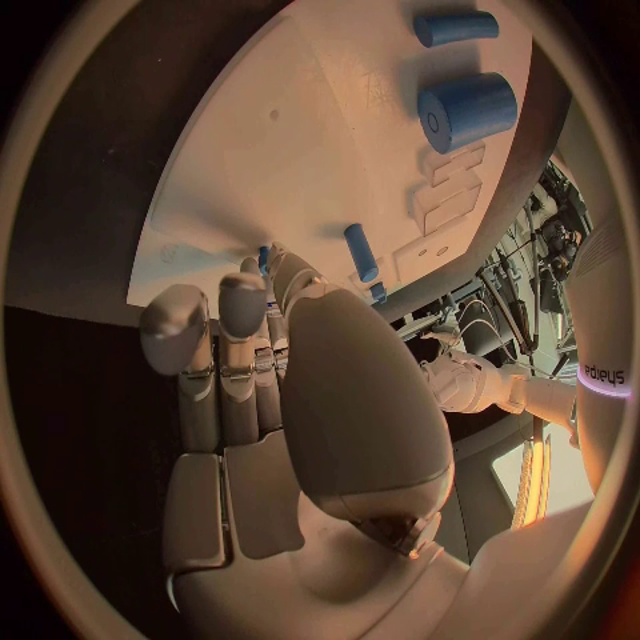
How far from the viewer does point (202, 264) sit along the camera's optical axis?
0.139 meters

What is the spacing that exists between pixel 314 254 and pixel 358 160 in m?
0.083

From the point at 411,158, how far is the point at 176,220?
16.3cm

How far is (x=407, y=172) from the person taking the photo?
11.2 centimetres

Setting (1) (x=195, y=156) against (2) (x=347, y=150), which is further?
(2) (x=347, y=150)

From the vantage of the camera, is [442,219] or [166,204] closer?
[166,204]

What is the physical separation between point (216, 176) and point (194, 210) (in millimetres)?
23

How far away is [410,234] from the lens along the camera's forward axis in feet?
0.614

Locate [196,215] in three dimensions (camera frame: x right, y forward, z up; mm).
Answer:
(-73, 89, 51)

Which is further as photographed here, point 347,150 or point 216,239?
point 216,239

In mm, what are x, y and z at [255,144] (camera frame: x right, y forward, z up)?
(-31, 72, 72)

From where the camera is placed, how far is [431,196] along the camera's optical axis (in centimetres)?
12.3

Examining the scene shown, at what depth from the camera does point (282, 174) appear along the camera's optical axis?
0.093m

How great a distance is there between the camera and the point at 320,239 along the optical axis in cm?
15.5

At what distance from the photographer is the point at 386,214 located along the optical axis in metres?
0.149

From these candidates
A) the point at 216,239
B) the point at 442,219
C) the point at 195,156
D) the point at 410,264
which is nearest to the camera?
the point at 195,156

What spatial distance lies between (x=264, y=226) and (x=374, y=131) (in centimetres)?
8.9

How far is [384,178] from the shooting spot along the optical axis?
0.374ft

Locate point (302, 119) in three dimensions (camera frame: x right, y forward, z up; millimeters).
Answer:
(-7, 70, 82)

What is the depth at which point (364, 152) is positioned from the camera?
9.4 centimetres

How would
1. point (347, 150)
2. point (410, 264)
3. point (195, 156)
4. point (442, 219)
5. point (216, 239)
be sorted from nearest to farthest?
1. point (195, 156)
2. point (347, 150)
3. point (216, 239)
4. point (442, 219)
5. point (410, 264)

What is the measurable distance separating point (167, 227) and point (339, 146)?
0.370ft

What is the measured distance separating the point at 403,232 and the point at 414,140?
0.100 metres
